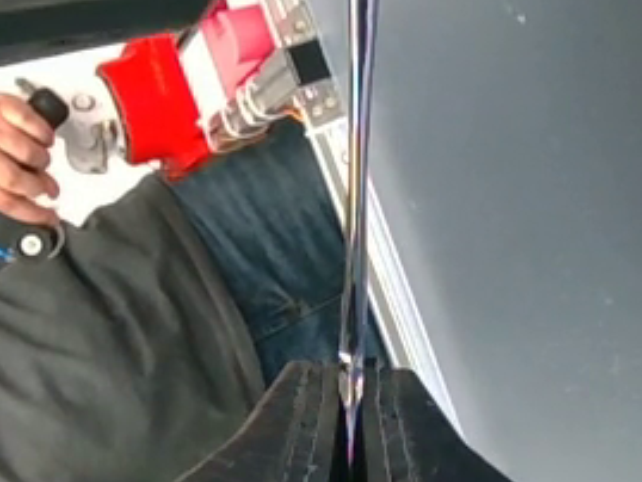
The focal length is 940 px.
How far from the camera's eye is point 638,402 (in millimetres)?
491

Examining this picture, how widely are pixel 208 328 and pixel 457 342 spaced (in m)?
0.40

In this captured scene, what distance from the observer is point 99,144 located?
40.05 inches

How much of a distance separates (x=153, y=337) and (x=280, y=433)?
2.929 ft

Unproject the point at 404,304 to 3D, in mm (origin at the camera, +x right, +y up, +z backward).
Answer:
(64, -48, -711)

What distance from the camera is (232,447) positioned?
3.95 inches

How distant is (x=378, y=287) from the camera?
711 millimetres

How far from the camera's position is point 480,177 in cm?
56.2

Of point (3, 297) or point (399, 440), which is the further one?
point (3, 297)

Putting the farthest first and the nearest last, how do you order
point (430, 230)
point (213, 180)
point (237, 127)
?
point (213, 180) → point (237, 127) → point (430, 230)

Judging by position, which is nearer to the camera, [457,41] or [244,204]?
[457,41]

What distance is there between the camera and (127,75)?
3.031ft

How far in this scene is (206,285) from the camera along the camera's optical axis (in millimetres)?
1023

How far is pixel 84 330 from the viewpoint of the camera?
95.7cm

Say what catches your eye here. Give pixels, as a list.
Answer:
- thin steel instrument (361,34)

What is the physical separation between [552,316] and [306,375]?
1.440 feet

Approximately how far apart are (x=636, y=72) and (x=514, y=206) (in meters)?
0.14

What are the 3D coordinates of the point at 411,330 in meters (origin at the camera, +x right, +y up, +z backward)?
(0.069, -0.068, -0.716)
